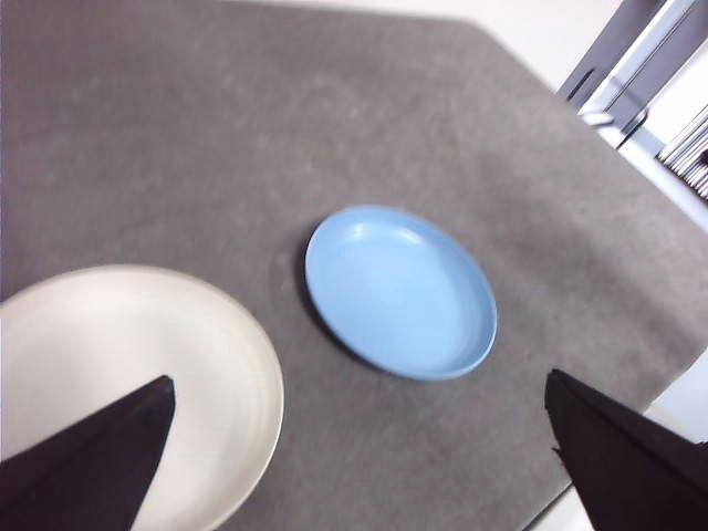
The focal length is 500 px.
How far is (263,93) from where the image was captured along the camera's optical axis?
2.086 feet

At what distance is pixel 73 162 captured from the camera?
1.487ft

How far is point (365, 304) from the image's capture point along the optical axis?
0.475 meters

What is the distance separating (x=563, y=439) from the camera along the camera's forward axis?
0.367ft

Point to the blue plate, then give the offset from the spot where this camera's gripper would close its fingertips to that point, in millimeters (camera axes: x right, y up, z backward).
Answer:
(401, 290), offset (38, 5, -383)

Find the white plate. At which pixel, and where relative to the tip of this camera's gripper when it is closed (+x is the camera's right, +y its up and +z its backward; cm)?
(123,376), offset (-16.8, -4.8, -23.0)

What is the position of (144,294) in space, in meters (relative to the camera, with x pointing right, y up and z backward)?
(-0.167, -0.022, -0.386)

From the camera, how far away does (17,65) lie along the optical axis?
49.9cm

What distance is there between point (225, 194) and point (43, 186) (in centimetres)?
15.2

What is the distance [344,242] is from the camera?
512 mm

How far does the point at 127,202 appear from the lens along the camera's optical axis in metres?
0.448

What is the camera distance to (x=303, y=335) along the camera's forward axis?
1.417 feet

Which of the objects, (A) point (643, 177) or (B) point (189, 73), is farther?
(A) point (643, 177)

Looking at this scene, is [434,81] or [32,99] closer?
[32,99]

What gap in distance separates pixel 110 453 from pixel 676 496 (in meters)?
0.098

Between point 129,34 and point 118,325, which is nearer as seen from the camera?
point 118,325

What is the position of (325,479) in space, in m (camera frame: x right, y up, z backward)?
(-0.026, -0.154, -0.364)

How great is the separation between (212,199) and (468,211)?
32.6 cm

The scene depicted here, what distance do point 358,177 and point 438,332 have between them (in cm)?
22.1
